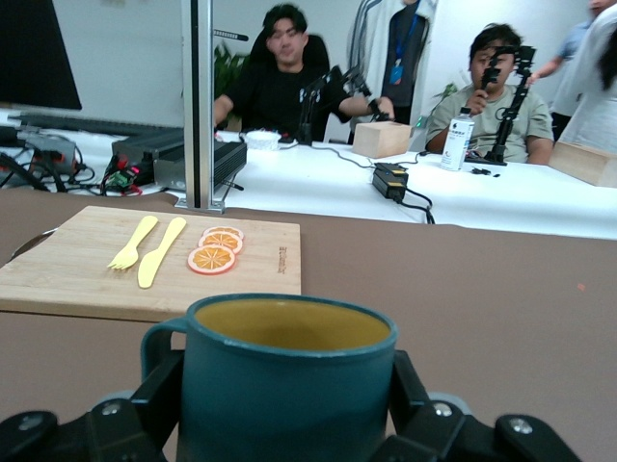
The estimated depth of the spot at pixel (53, 259) from the camera is 42.8 centimeters.
Measured from the camera, the spot at pixel (467, 370) is 35.9 centimeters away.
In the comparison between the spot at pixel (568, 215) and the spot at pixel (424, 344), the closer to the camera is the spot at pixel (424, 344).
In the depth comparison of the spot at pixel (70, 284) and the spot at pixel (202, 434), the closer one is the spot at pixel (202, 434).
In this image, the depth of the spot at pixel (279, 104) is roughly 179.4 centimeters.
The distance from the spot at pixel (53, 259) to the spot at pixel (424, 344) is 42.7 centimeters.
